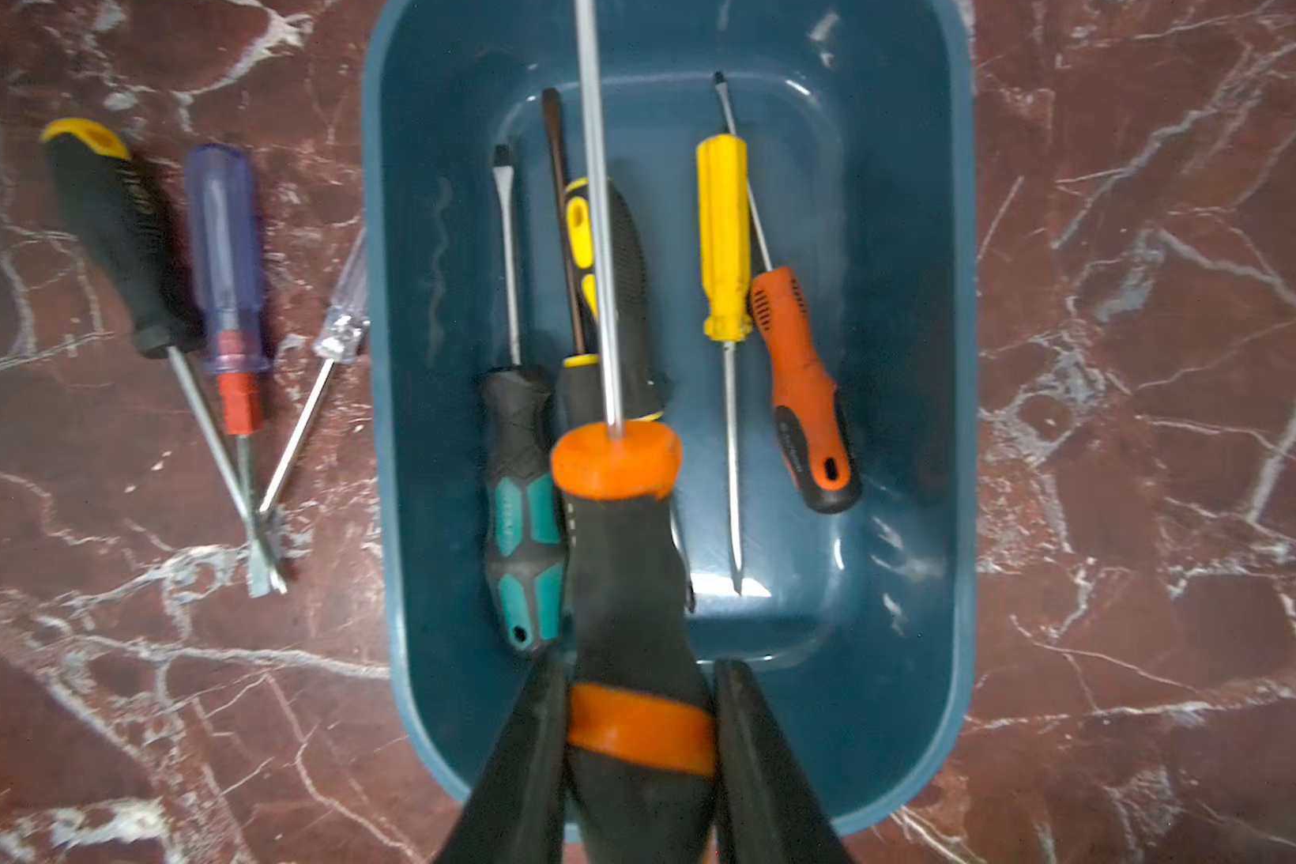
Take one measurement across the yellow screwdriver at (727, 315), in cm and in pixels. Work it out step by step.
True size: about 16.1 cm
Opposite edges: (721, 135), (738, 593)
Apparent size = sqrt((738 - 721)^2 + (593 - 135)^2) = 458 px
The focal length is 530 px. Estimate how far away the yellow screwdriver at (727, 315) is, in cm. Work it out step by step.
Depth = focal length * true size / apparent size = 530 * 16.1 / 458 = 18.6 cm
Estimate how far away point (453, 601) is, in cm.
17.7
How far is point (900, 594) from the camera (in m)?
0.174
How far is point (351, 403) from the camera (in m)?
0.219
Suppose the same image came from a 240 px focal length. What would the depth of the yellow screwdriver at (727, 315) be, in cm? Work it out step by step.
Depth = focal length * true size / apparent size = 240 * 16.1 / 458 = 8.4 cm
